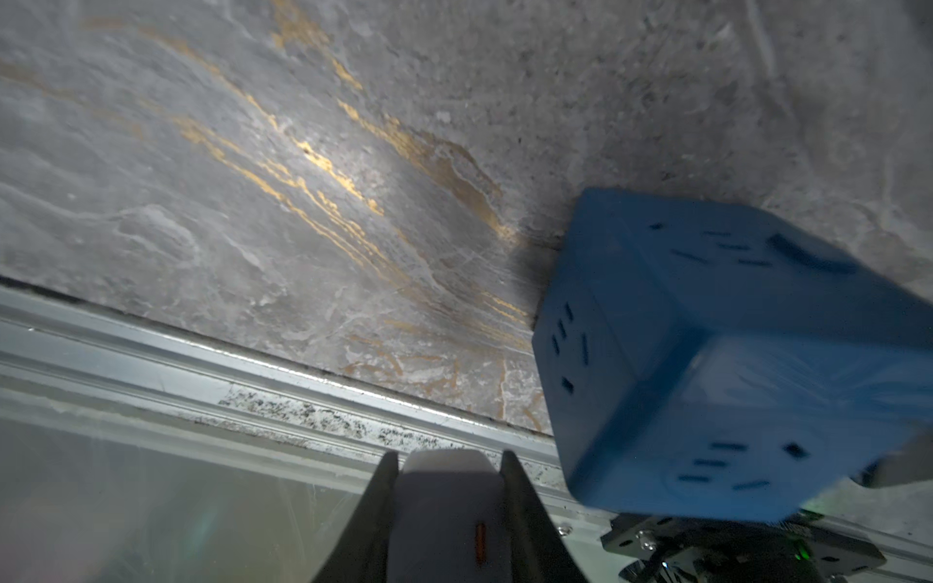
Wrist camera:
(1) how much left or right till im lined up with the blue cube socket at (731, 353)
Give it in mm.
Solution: 46 mm right
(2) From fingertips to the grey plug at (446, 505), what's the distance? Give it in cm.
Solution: 1.8 cm
